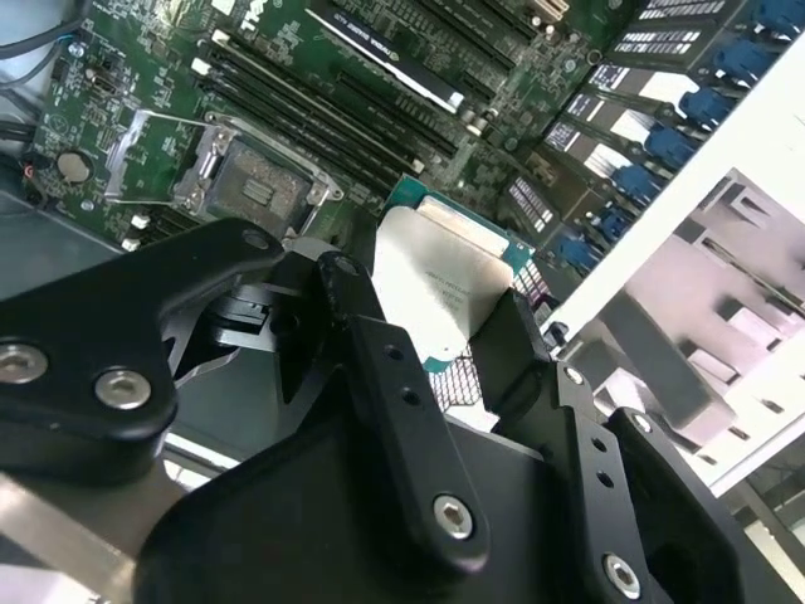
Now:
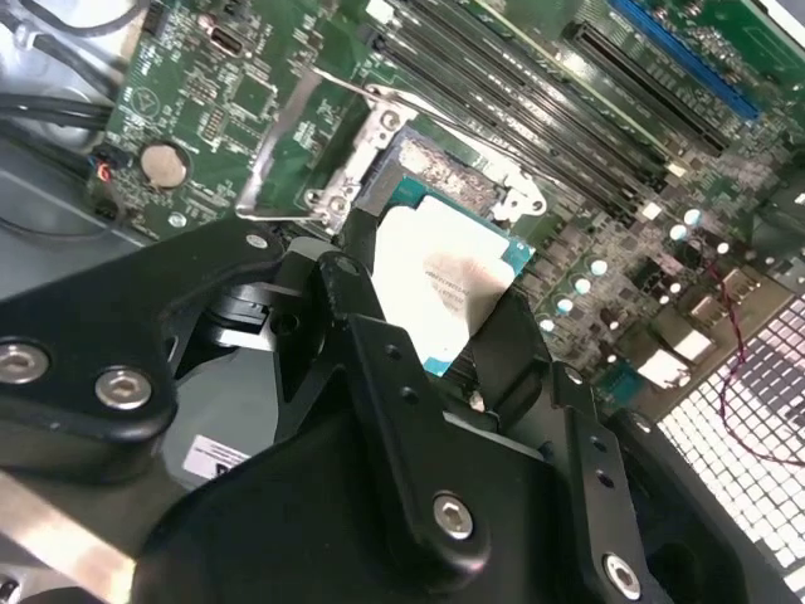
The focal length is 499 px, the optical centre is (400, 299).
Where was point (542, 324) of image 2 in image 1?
hidden
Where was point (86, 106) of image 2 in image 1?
[20, 125]
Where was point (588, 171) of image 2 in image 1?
[369, 169]
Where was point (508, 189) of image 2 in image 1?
[313, 182]
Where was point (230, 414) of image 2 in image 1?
hidden
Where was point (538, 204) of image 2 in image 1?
[338, 193]
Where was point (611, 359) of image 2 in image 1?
hidden
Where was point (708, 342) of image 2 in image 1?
hidden
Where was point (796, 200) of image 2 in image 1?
[510, 189]
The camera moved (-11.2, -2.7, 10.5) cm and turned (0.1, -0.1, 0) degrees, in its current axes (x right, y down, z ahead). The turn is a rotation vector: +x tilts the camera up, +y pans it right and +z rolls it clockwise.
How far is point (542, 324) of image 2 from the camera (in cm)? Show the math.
Match in image 1: hidden, so can't triangulate
Estimated depth ≈ 27.0 cm
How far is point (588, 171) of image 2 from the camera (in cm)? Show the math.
Match in image 1: (369, 169)
Lens distortion: small
Without the rotation = (369, 169) rotated by (-0.1, 0.1, 0) degrees = (370, 170)
Shift in x = 370 - 588 = -218 px
Pixels from centre = 370 - 400 = -30 px
Depth = (focal length * move right - pixels from centre * move ahead) / shift = (499 * (-11.2) - (-30) * 10.5) / (-218) = (-5588.8 - (-315)) / (-218) = -5273.8 / (-218) = 24.2 cm
